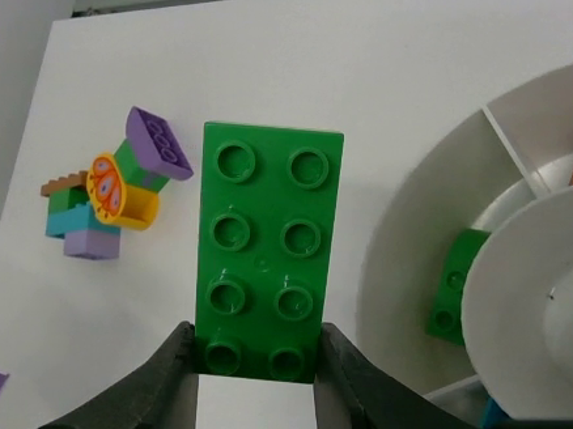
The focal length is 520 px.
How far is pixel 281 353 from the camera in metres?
0.13

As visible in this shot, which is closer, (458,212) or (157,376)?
(157,376)

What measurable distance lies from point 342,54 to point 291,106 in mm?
44

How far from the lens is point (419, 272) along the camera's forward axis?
7.27 inches

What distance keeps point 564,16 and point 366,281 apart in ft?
0.56

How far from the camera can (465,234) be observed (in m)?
0.19

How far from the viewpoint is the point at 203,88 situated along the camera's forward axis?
39.3cm

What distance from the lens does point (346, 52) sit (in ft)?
1.05

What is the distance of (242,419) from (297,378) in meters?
0.20

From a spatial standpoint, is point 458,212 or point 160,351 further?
point 458,212

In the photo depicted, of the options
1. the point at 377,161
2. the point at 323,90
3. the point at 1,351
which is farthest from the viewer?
the point at 1,351

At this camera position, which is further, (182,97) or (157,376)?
(182,97)

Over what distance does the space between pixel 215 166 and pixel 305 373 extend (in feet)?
0.19

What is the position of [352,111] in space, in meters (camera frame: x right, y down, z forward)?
(0.038, -0.059, 0.307)

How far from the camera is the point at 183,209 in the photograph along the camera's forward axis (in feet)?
1.24

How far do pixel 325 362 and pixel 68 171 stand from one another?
0.44 metres

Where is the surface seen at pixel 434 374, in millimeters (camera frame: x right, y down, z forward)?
(52, 57, 180)

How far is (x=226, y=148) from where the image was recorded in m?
0.12

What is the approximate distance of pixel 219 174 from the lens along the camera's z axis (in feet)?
0.39

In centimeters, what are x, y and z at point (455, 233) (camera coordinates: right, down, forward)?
(6.2, 0.7, 19.2)

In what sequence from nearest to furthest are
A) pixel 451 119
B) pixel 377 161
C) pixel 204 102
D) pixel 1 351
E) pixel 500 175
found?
pixel 500 175
pixel 451 119
pixel 377 161
pixel 204 102
pixel 1 351

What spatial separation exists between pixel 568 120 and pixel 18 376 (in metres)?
0.49

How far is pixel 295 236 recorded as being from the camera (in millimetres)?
124
